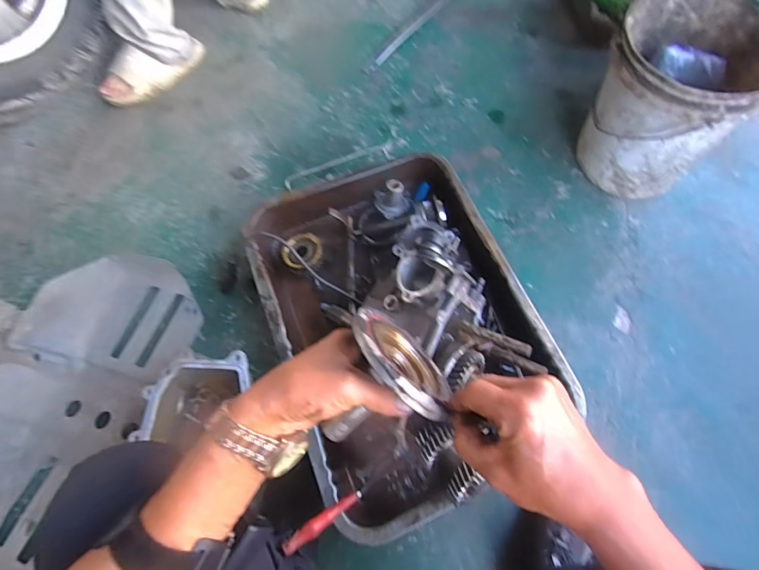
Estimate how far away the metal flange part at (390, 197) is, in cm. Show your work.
Edge pixels: (384, 182), (409, 211)
Physical size ≈ 8.2 cm
Size in pixels = √((409 - 384)² + (211 - 182)²) = 38 px
Focal length ≈ 390 px
Distance from the camera = focal length × physical size / size in pixels = 390 × 8.2 / 38 = 84.2 cm
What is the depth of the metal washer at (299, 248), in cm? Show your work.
Edge pixels: (280, 251), (323, 251)
Physical size ≈ 8.8 cm
Size in pixels = 323 - 280 = 43 px
Distance from the camera = focal length × physical size / size in pixels = 390 × 8.8 / 43 = 79.8 cm
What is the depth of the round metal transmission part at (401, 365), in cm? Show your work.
Edge pixels: (352, 318), (449, 415)
Physical size ≈ 11.6 cm
Size in pixels = √((449 - 352)² + (415 - 318)²) = 137 px
Distance from the camera = focal length × physical size / size in pixels = 390 × 11.6 / 137 = 33.0 cm
